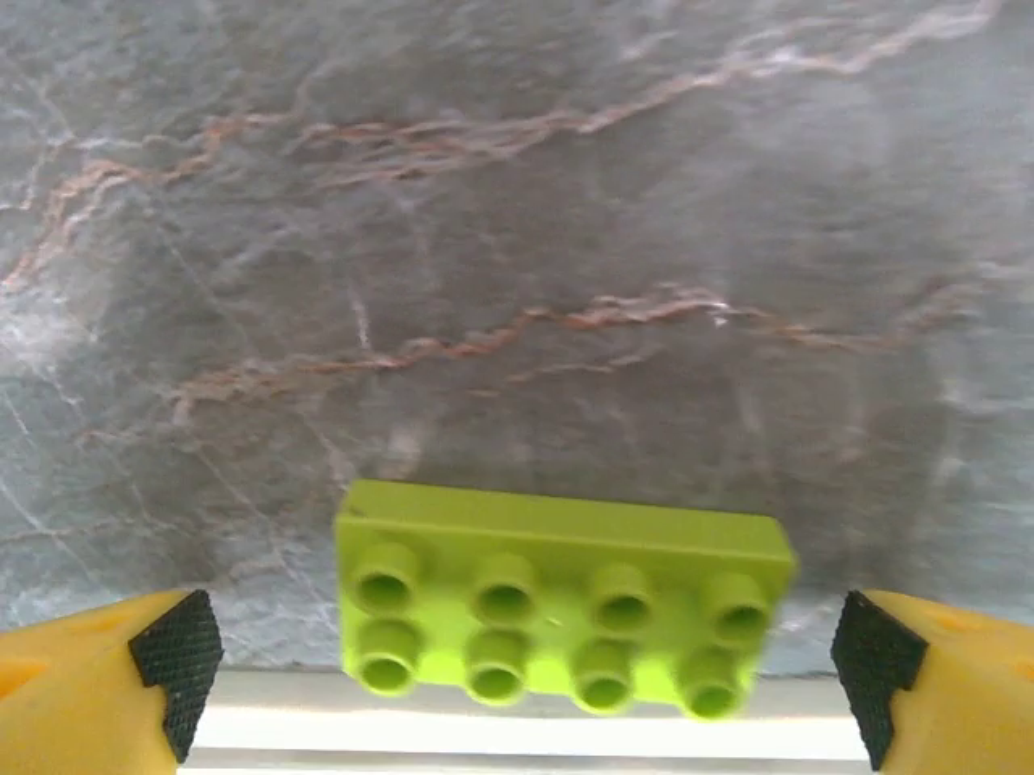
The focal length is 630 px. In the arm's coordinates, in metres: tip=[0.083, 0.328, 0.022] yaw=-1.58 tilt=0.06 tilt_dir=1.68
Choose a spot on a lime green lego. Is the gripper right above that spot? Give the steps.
Lime green lego: at (564, 598)
Spot straight below the gripper: (526, 619)
Gap right in the picture ≈ 0.006 m
Gap up in the picture ≈ 0.006 m
Picture right, in the arm's axes = (cos(yaw), sin(yaw)) = (cos(-1.58), sin(-1.58)) = (-0.009, -1.000)
Picture up, in the arm's axes = (-sin(yaw), cos(yaw)) = (1.000, -0.009)
Move = gap right × picture right + gap up × picture up = 0.006 × (-0.009, -1.000) + 0.006 × (1.000, -0.009) = (0.006, -0.006) m
Goal = tip + move = (0.083, 0.328) + (0.006, -0.006) = (0.089, 0.322) m
Length of the move = √(0.006² + (-0.006)²) = 0.008 m
Lined up (within 0.02 m)? 0.008 < 0.02, so yes
